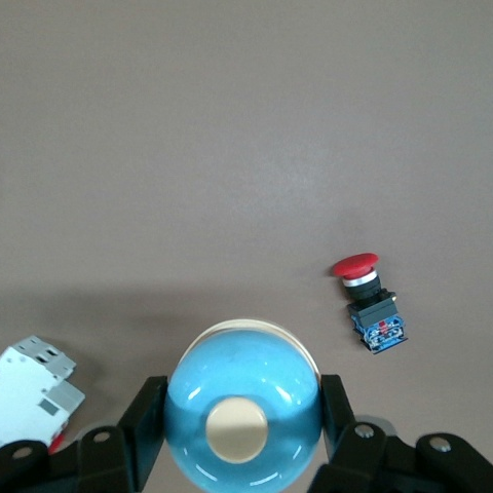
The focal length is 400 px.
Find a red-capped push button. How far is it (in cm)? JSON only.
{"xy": [356, 266], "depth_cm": 31.6}
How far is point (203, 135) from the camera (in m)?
0.331
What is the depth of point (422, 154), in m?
0.351
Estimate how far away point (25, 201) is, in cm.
31.8
